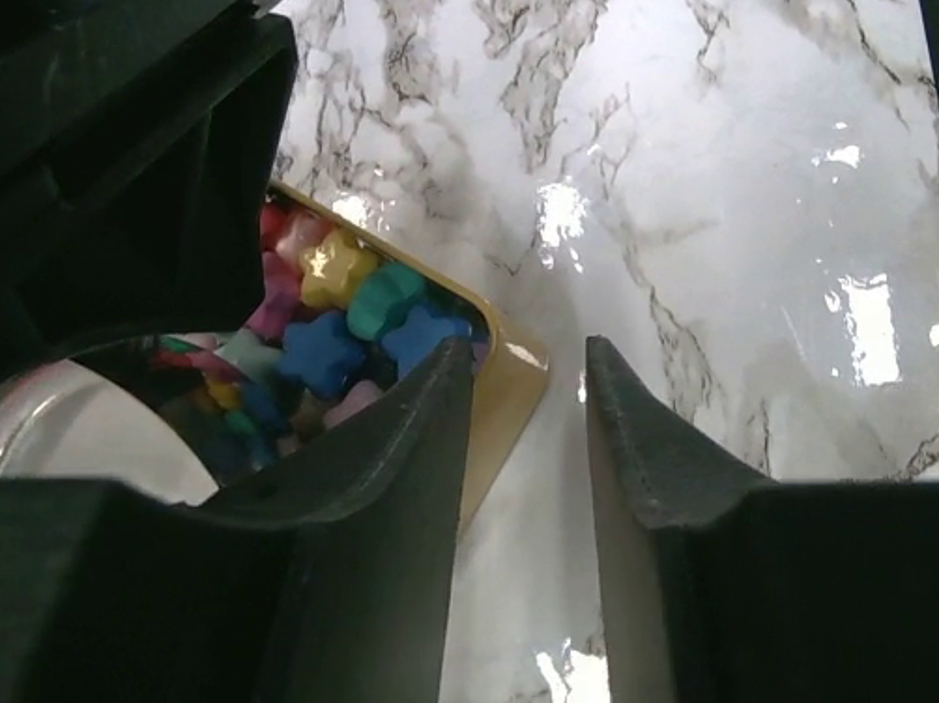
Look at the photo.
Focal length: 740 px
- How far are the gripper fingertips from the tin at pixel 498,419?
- 0.039 m
